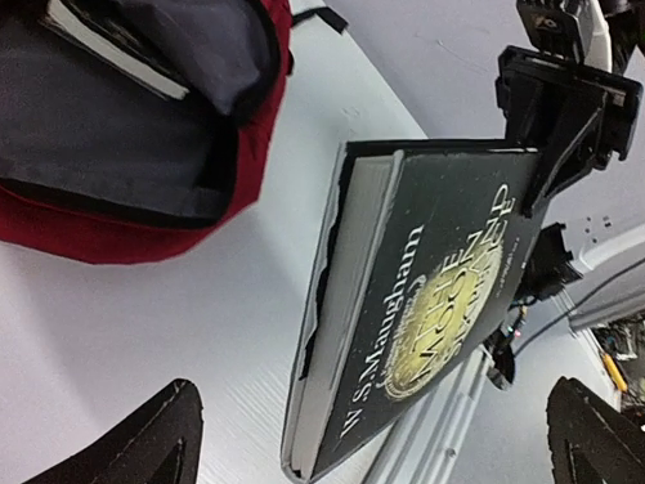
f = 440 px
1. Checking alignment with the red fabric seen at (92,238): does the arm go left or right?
For the red fabric seen at (92,238), it's left.
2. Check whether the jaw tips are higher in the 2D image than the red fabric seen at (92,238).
Nope.
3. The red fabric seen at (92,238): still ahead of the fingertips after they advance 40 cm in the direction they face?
nope
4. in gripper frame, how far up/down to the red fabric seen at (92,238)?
It's 6.5 cm down in the gripper's frame.
